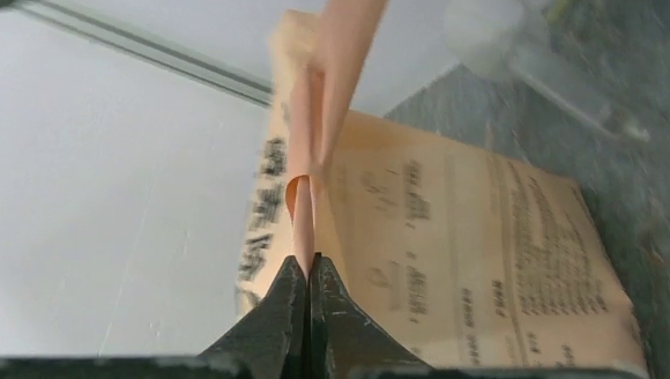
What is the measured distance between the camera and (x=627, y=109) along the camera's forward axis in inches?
10.64

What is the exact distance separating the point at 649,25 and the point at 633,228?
0.13 metres

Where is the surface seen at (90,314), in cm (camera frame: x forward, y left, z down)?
(61.1, 30.9, 15.8)

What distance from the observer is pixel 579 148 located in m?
0.32

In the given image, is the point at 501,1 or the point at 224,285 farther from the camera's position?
the point at 224,285

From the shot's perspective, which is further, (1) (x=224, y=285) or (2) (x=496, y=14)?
(1) (x=224, y=285)

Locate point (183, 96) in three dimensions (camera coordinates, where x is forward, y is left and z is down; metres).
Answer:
(0.711, 0.219, -0.133)

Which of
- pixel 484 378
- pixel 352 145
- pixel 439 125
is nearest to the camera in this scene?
pixel 484 378

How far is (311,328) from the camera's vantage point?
0.09 metres

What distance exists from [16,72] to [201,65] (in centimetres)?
23.5

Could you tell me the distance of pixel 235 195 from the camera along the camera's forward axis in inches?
28.08

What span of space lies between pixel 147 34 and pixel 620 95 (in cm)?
58.0

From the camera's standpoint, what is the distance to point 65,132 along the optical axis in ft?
2.10

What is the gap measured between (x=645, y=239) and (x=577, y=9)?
7.40 inches

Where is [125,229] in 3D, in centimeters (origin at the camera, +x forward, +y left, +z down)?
(64.7, 27.8, 5.3)

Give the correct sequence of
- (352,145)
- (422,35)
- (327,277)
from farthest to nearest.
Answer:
1. (422,35)
2. (352,145)
3. (327,277)

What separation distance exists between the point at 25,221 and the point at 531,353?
1.999 ft

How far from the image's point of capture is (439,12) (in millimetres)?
523

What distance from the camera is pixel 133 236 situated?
649 mm

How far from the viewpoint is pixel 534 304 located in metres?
0.23

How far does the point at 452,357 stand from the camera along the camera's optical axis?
0.20m

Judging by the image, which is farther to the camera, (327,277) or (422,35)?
(422,35)

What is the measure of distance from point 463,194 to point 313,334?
169 millimetres
